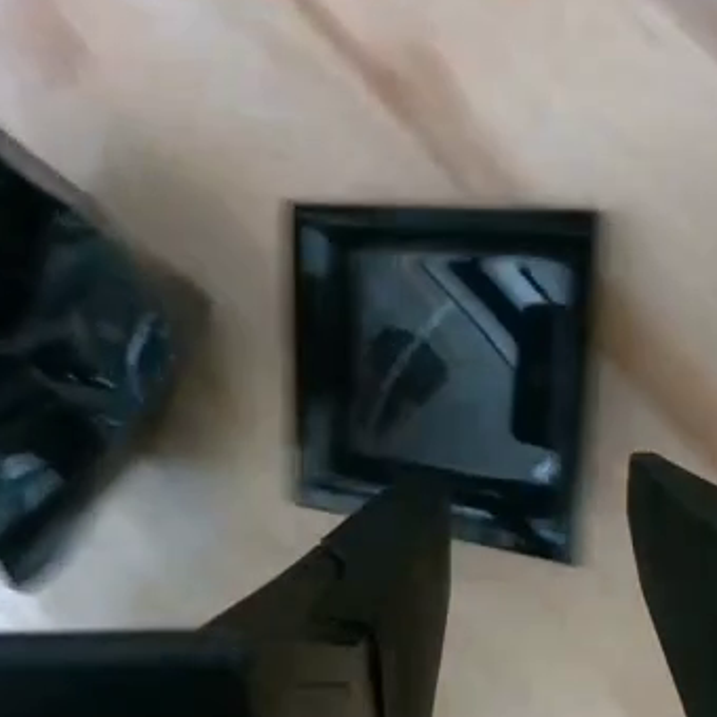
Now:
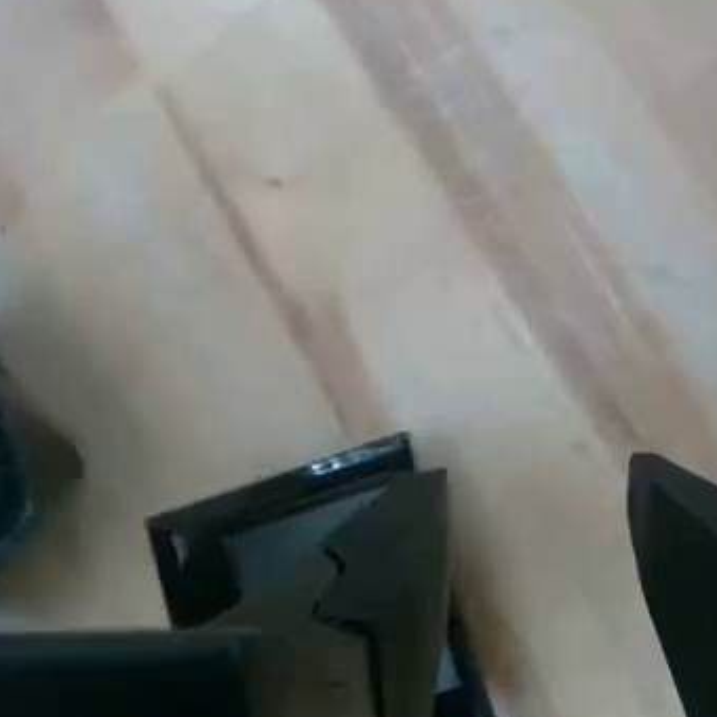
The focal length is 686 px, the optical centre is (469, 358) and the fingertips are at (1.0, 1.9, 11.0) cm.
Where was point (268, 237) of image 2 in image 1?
[341, 6]
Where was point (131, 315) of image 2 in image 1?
[219, 132]
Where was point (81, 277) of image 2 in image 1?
[160, 105]
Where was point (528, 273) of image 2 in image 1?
out of view
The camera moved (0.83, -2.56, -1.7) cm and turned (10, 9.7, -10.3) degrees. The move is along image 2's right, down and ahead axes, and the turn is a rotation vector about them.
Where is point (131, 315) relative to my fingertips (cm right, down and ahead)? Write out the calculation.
In image 1: (219, 132)
Lens distortion: small
Without the rotation = (219, 132) rotated by (-10, -9.7, 10.3) degrees = (130, 195)
Disparity in y = 195 − 315 = -120 px
Pixels from centre = 195 − 358 = -163 px
Depth = (focal length × move down − pixels from centre × move ahead) ÷ disparity = (686 × (-2.56) − (-163) × (-1.7)) ÷ (-120) = (-1756.16 − 277.1) ÷ (-120) = -2033.26 ÷ (-120) = 16.9 cm
Right of the camera = (x − centre x) × depth ÷ focal length = (131 − 469) × 16.9 ÷ 686 = -8.3 cm
Down from the camera = (y − centre y) × depth ÷ focal length = (315 − 358) × 16.9 ÷ 686 = -1.1 cm
Offset = (right, down, depth) − fingertips = (-8.3, -1.1, 16.9) − (1.0, 1.9, 11.0) = (-9.3, -3.0, 5.9) cm
If I closed now, would that point be between the fingertips? no
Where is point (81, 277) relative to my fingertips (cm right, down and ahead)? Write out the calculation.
In image 1: (160, 105)
Lens distortion: small
Without the rotation = (160, 105) rotated by (-10, -9.7, 10.3) degrees = (74, 155)
Disparity in y = 155 − 277 = -122 px
Pixels from centre = 155 − 358 = -203 px
Depth = (focal length × move down − pixels from centre × move ahead) ÷ disparity = (686 × (-2.56) − (-203) × (-1.7)) ÷ (-122) = (-1756.16 − 345.1) ÷ (-122) = -2101.26 ÷ (-122) = 17.2 cm
Right of the camera = (x − centre x) × depth ÷ focal length = (81 − 469) × 17.2 ÷ 686 = -9.7 cm
Down from the camera = (y − centre y) × depth ÷ focal length = (277 − 358) × 17.2 ÷ 686 = -2.0 cm
Offset = (right, down, depth) − fingertips = (-9.7, -2.0, 17.2) − (1.0, 1.9, 11.0) = (-10.7, -3.9, 6.2) cm
If I closed now, would that point be between the fingertips? no
